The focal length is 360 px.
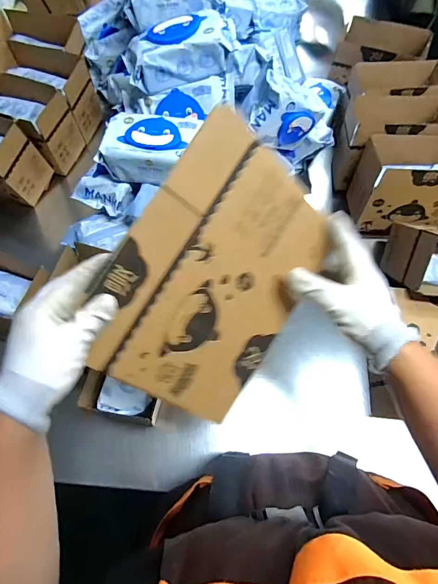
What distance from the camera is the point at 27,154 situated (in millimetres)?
723

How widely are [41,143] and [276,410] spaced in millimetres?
765

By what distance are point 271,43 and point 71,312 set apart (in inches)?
32.68

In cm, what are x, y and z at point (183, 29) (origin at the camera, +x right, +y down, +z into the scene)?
(-6.3, -46.2, 62.4)

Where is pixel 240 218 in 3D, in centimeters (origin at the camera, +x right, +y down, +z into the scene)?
(2.2, -7.7, 38.2)

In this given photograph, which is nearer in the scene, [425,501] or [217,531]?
[217,531]

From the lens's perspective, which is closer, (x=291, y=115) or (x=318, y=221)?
(x=318, y=221)

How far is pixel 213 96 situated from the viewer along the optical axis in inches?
26.19

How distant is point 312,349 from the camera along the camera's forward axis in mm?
689

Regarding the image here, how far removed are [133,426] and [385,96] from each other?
80.3 centimetres

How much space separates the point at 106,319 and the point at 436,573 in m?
0.296

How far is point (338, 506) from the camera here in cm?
36.0

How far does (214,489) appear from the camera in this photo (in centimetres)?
42.3

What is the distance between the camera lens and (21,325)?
30.5cm

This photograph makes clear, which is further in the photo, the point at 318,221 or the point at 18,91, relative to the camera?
the point at 18,91

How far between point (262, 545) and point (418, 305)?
0.494 metres

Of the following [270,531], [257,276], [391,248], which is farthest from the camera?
[391,248]

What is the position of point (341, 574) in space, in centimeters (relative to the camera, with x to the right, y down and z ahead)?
(6.8, 15.7, 21.0)

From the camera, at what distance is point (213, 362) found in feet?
1.353

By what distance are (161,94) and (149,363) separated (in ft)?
1.741

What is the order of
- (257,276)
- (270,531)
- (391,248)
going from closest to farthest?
(270,531) < (257,276) < (391,248)

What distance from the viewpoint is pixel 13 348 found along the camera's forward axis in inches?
11.82

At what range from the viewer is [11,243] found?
2.761ft
